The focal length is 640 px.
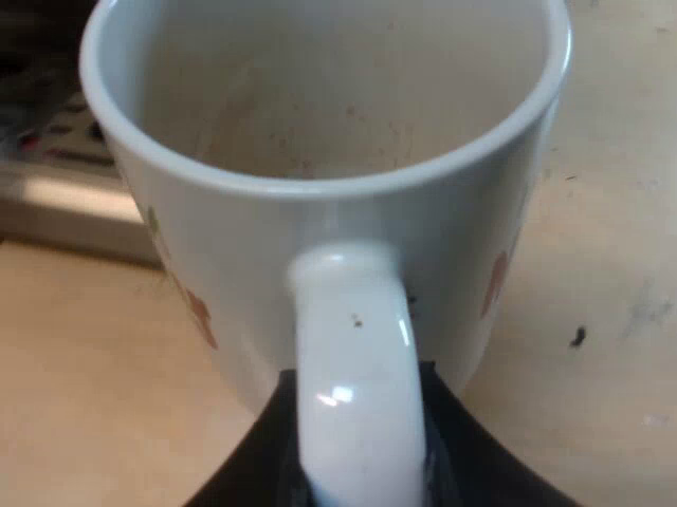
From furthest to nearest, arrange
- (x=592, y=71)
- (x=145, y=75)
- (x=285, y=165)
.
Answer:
(x=592, y=71)
(x=285, y=165)
(x=145, y=75)

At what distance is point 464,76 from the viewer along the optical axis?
14.5 centimetres

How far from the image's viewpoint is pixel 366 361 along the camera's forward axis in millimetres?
84

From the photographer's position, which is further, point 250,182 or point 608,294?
point 608,294

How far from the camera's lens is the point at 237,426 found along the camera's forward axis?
0.992ft

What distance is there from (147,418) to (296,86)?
202 millimetres

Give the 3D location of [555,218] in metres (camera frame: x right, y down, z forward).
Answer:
(0.120, -0.027, 0.374)

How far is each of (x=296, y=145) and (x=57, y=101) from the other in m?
0.23

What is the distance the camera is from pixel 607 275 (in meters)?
0.35

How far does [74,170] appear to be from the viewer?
315 millimetres

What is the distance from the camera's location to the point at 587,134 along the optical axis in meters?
0.41

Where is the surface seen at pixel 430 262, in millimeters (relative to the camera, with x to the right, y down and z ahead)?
(14, 0, 108)

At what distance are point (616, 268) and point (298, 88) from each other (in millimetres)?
255

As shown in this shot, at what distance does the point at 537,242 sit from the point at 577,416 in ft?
0.33

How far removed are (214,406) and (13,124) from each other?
0.18 metres

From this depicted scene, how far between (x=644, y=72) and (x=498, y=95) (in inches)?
14.45

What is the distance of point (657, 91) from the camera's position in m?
0.43

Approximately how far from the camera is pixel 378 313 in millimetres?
90

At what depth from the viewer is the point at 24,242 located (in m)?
0.36

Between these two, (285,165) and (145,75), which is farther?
(285,165)

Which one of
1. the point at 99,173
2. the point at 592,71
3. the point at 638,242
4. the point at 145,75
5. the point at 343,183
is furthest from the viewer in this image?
the point at 592,71

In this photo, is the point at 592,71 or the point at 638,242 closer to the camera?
the point at 638,242

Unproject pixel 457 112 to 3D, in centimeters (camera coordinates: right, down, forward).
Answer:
(2.6, -3.6, 15.1)
